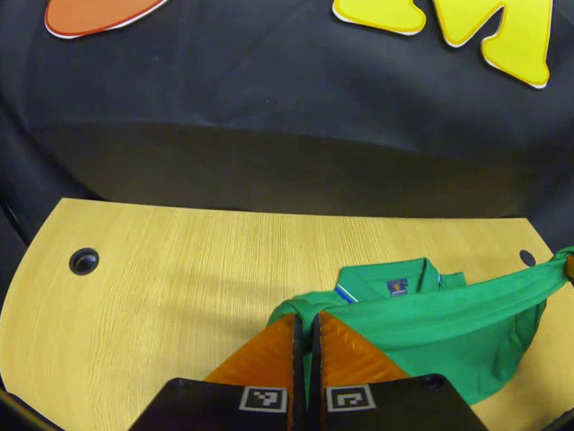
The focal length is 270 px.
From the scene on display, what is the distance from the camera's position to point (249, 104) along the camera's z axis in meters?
0.29

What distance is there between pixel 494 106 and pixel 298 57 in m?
0.30

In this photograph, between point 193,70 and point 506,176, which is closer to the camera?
point 193,70

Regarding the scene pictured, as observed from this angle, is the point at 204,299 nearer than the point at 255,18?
No

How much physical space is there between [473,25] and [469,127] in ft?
0.59

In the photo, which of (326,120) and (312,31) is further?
(326,120)

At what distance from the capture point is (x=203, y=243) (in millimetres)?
415

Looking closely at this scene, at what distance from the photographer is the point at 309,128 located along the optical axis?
0.31 meters

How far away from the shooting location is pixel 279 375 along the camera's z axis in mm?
87

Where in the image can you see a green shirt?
[447,324]

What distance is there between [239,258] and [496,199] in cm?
51.4

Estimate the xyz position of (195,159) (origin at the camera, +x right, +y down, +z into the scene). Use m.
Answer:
(-0.127, -0.085, 0.346)

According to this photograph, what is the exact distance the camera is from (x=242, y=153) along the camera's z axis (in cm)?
34.1

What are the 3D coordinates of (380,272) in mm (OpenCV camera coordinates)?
(143, 103, 390)

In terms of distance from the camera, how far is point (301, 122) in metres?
0.31

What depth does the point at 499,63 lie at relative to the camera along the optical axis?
0.708 feet

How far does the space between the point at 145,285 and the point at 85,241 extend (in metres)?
0.16

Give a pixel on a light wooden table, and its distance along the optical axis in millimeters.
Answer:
(162, 298), 330 millimeters

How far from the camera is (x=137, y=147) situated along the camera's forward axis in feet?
1.06
